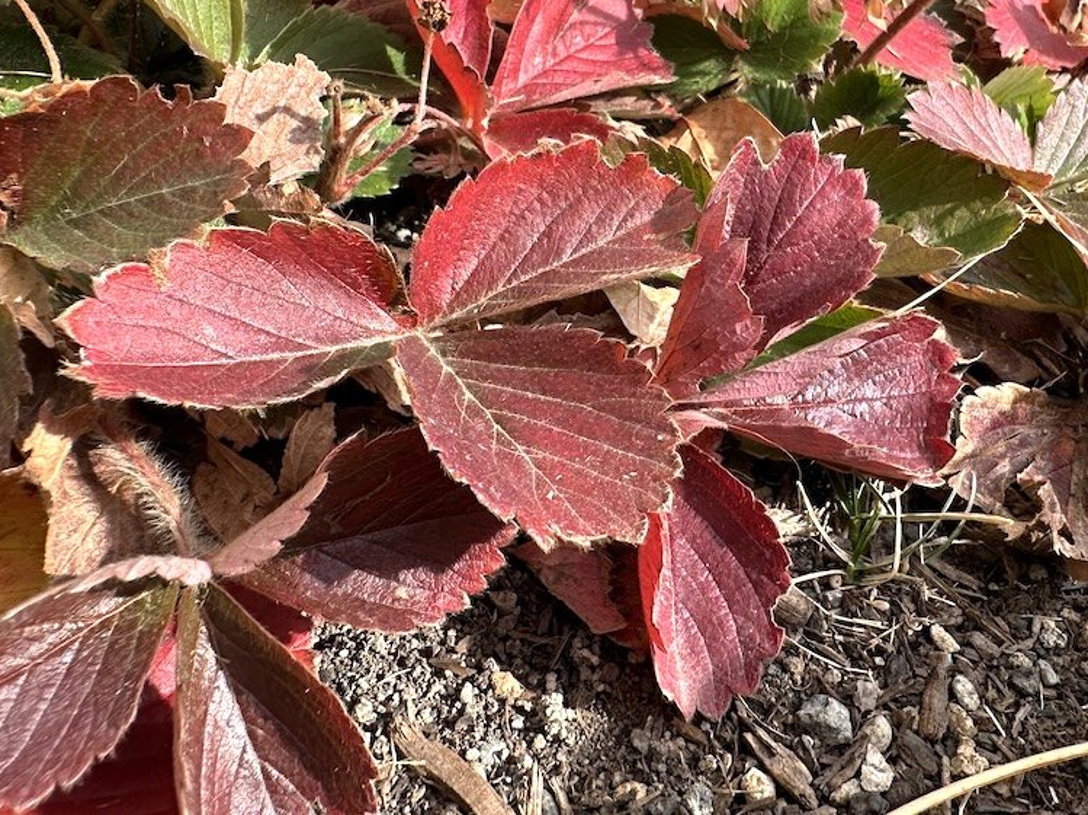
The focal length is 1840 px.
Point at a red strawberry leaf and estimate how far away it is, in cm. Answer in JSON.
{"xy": [241, 317], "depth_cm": 31.0}
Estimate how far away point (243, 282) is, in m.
0.313
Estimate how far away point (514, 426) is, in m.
0.307
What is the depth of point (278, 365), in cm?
30.8
